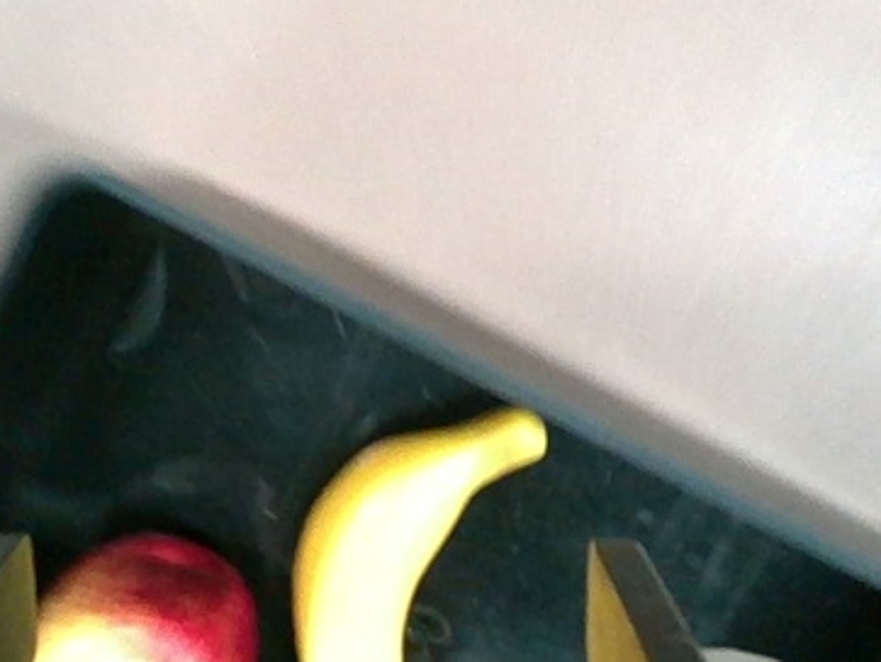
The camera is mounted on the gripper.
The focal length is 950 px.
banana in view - yes
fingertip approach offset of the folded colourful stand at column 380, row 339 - folded colourful stand not found
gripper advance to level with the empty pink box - empty pink box not found
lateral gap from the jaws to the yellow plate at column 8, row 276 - yellow plate not found
